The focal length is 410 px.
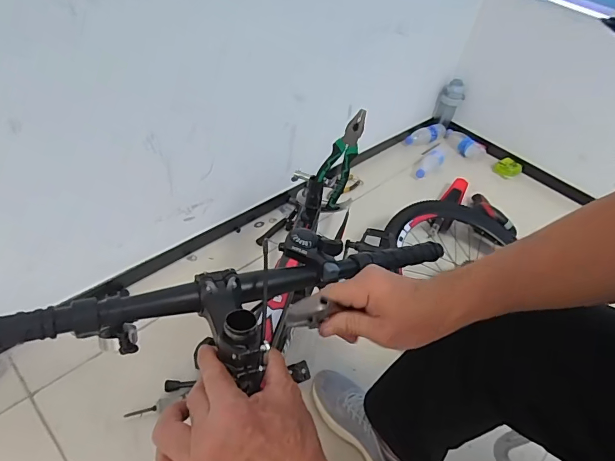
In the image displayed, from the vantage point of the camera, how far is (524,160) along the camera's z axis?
1.683 m

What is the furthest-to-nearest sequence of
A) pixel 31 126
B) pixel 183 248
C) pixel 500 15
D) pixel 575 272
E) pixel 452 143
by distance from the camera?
pixel 452 143 > pixel 500 15 > pixel 183 248 > pixel 31 126 > pixel 575 272

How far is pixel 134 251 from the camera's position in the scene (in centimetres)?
93.8

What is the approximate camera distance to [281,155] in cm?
119.3

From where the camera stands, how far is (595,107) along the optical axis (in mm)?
1493

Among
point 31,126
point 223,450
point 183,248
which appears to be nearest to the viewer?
point 223,450

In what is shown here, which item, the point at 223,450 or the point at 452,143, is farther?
the point at 452,143

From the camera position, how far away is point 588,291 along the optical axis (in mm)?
366

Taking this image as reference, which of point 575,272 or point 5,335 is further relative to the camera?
point 575,272

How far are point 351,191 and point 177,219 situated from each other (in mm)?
658

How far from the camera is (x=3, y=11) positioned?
0.551 m

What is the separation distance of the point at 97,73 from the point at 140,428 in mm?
653

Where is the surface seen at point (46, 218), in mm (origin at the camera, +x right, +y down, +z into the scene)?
(-488, -23, 771)

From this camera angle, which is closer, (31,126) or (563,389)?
(563,389)

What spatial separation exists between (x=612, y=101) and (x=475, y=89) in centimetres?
47.4

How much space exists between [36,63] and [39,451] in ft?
2.224

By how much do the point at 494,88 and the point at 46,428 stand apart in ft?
5.932

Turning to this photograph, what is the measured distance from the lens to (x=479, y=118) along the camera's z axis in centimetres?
173.4

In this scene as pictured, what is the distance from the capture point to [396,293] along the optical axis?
37.5cm

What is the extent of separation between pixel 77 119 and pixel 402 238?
0.791 metres

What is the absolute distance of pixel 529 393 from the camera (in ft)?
1.525

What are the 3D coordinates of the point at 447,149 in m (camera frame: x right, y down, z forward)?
(0.605, -0.351, 1.776)

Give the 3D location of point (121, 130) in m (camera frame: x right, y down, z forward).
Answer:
(-0.349, -0.188, 0.773)
